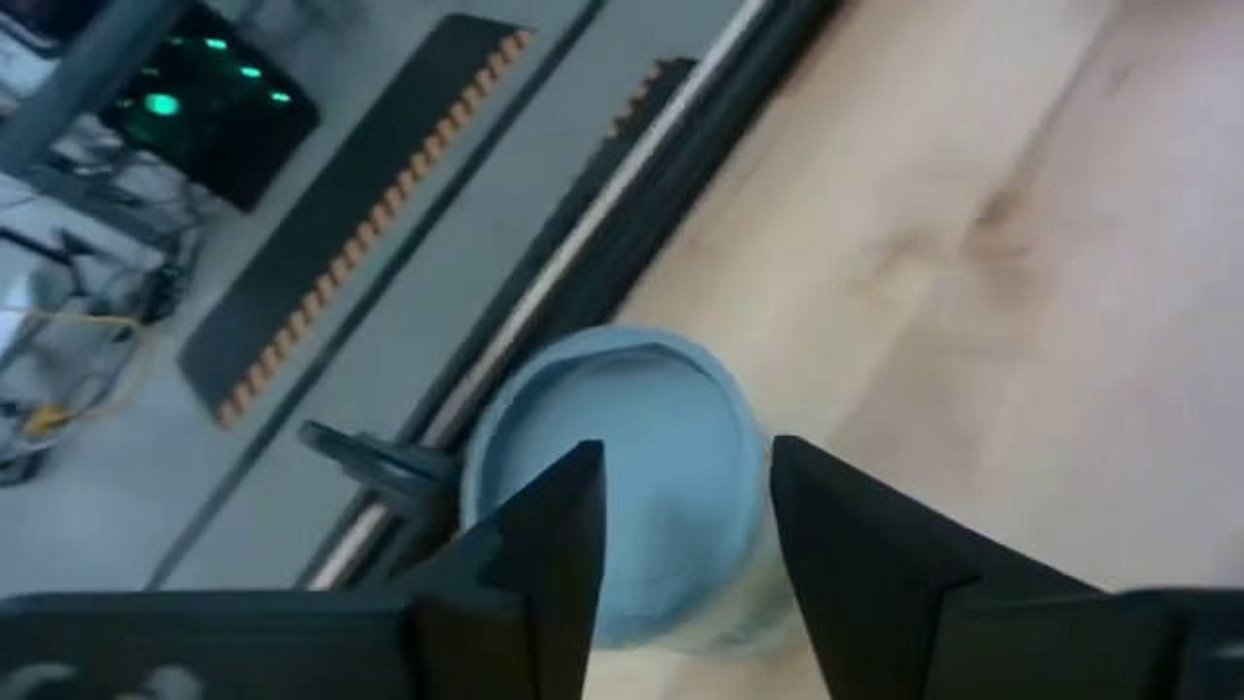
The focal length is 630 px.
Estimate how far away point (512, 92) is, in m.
1.877
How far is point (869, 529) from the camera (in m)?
0.072
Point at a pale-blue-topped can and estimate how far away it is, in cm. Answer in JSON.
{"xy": [621, 477], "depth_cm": 13.1}
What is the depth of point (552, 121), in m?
1.736
